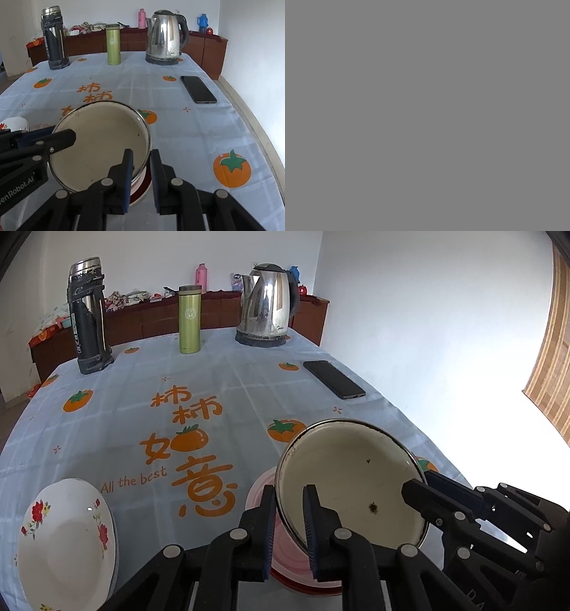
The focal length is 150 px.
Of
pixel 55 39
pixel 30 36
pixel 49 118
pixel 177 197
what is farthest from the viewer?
pixel 30 36

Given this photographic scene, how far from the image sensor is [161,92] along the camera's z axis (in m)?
0.434

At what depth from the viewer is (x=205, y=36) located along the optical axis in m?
1.950

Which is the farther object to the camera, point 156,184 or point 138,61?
point 138,61

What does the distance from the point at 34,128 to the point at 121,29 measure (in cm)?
228.8

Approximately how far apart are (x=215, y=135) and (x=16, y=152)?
33.2 cm

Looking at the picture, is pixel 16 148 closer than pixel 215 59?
Yes

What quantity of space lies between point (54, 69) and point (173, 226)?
777 millimetres

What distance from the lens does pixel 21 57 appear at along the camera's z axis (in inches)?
94.99

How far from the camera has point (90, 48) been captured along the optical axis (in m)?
2.126

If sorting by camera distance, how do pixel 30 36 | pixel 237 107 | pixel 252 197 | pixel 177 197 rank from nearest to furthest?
1. pixel 177 197
2. pixel 252 197
3. pixel 237 107
4. pixel 30 36

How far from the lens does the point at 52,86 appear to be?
0.482 m

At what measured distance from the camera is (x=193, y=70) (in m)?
0.591

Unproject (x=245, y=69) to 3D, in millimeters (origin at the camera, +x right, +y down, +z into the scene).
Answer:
(1374, -609, 1562)

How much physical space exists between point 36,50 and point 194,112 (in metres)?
2.905

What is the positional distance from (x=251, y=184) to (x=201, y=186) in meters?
0.105

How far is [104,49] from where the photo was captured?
215.4 cm

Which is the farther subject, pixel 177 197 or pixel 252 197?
pixel 252 197

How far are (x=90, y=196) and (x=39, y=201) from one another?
0.204 meters

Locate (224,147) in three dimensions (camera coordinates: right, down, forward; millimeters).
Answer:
(170, 65, 270)

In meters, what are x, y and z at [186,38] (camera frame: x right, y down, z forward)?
(0.214, -0.371, 0.626)

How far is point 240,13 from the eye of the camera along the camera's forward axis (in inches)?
54.09

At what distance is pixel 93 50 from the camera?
2.163 metres
